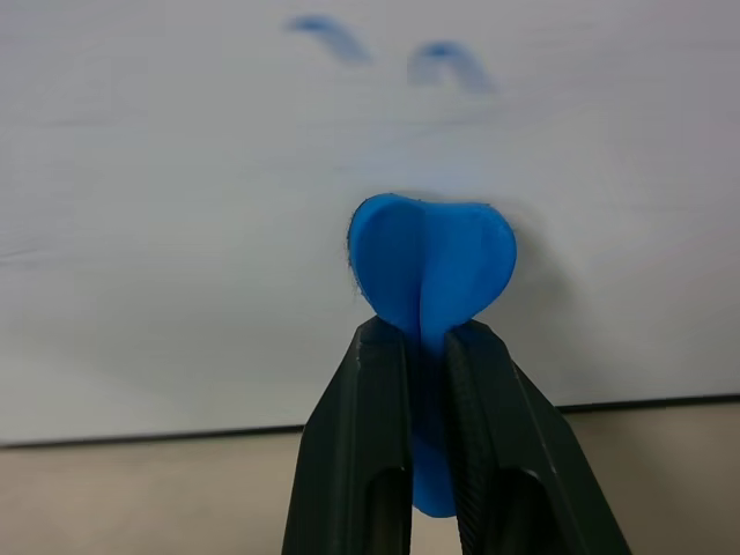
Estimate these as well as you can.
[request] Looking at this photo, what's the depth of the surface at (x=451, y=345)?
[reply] About 8.3 cm.
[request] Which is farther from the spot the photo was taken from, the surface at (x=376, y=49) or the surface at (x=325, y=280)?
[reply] The surface at (x=325, y=280).
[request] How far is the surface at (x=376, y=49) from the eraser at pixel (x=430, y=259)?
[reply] About 3.9 cm.
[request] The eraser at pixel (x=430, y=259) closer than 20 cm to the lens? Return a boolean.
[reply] True
